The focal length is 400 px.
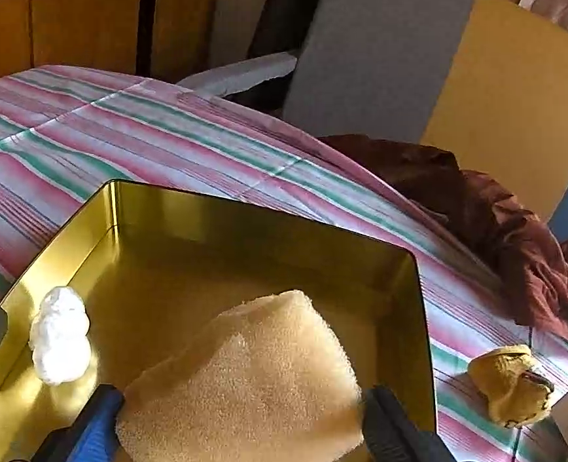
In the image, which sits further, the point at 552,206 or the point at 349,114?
the point at 349,114

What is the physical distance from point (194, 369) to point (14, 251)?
11.41 inches

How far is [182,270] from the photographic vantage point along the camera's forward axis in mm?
323

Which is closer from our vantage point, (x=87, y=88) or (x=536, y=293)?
(x=536, y=293)

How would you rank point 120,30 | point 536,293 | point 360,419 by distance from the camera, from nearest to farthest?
point 360,419
point 536,293
point 120,30

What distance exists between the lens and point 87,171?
412mm

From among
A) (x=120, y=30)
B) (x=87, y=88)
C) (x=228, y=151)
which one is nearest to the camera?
(x=228, y=151)

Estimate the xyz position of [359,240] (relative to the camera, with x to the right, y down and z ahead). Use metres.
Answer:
(0.062, 0.007, 0.327)

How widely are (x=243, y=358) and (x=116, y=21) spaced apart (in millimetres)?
1151

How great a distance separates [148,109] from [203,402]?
54.3 centimetres

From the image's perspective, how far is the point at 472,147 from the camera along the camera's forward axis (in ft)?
2.794

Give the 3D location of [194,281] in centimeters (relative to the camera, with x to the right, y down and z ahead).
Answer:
(-7.2, 4.0, 31.7)

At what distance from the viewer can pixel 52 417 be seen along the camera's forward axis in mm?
200

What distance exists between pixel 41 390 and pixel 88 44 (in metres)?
1.002

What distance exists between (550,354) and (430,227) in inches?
7.98

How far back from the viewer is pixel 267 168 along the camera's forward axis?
0.483m

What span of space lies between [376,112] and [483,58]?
0.987ft

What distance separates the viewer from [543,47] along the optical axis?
0.716 m

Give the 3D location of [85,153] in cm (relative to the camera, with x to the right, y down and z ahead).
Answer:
(-23.5, -9.9, 43.7)

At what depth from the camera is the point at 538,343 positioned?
354mm

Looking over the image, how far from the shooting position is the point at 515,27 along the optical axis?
2.410 feet

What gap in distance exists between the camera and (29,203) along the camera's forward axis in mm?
354

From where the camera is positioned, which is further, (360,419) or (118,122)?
(118,122)
